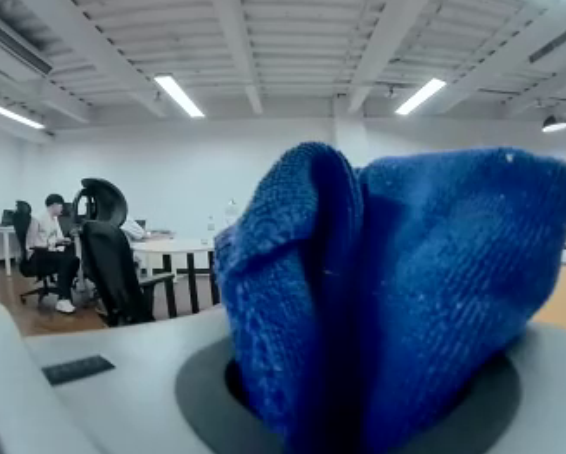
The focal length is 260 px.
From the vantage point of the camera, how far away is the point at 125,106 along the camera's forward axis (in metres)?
3.934

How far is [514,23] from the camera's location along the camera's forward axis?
1.496 metres

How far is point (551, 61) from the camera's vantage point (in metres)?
1.658

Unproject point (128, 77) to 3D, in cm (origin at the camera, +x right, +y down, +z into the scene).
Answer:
(-209.9, -174.6, 294.6)

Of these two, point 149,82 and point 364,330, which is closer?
point 364,330

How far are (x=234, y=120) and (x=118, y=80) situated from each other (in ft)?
5.601

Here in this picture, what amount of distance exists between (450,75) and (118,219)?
4.168 metres

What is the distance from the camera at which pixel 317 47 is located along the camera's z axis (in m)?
2.539

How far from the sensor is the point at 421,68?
2738 millimetres

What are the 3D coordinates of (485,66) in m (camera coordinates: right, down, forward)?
(2.634, -2.042, 2.313)

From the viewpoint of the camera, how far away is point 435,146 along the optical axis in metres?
3.550

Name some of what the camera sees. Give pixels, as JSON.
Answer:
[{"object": "cloth", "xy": [397, 286]}]

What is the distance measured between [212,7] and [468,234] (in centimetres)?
286.4

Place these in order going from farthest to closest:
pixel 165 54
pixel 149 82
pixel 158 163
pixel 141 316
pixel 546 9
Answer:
pixel 158 163
pixel 149 82
pixel 165 54
pixel 546 9
pixel 141 316

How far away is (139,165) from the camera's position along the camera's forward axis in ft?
13.062

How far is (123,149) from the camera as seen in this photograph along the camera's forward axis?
13.057 feet

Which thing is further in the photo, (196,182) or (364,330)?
(196,182)

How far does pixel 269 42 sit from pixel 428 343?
10.447 feet
